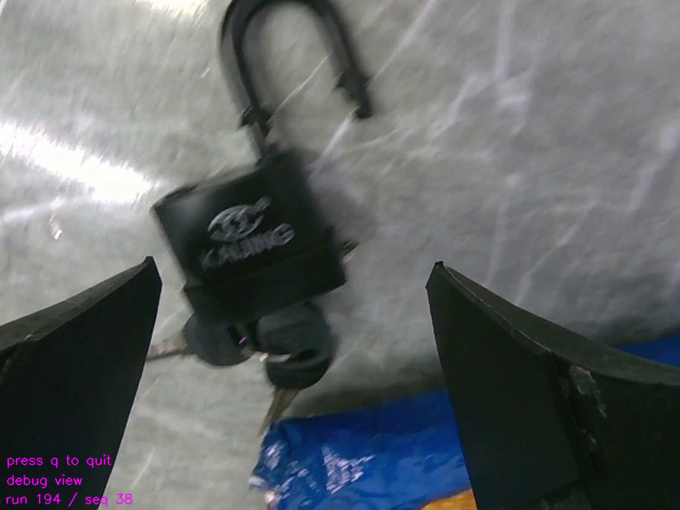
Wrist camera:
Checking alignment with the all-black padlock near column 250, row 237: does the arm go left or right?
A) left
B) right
A) left
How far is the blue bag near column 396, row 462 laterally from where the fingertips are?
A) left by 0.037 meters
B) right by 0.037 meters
B) right by 0.037 meters
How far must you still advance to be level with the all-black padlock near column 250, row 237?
0.014 meters
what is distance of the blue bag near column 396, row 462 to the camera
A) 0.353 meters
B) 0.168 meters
B) 0.168 meters
